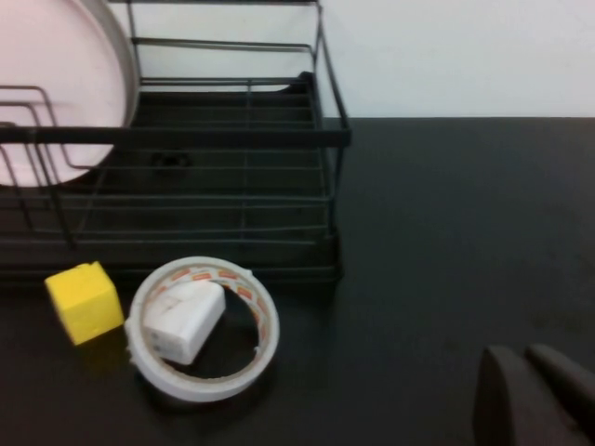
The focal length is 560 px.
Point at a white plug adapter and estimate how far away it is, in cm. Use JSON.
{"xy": [184, 320], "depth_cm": 37.5}
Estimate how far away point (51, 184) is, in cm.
40.2
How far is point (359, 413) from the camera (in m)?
0.363
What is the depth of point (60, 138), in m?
0.360
